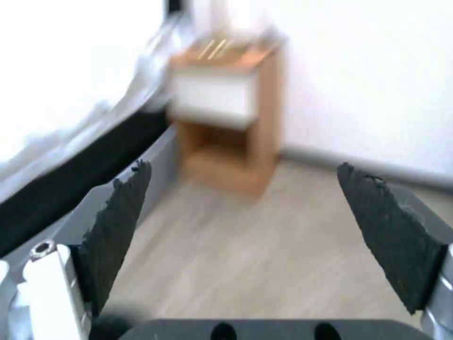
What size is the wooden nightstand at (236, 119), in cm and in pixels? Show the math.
Physical span ≈ 52.8 cm
Edges: (171, 119), (280, 119)
Span in the image = 280 − 171 = 109 px
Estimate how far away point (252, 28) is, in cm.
106.7
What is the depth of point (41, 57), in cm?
62.9
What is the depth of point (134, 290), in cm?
74.2
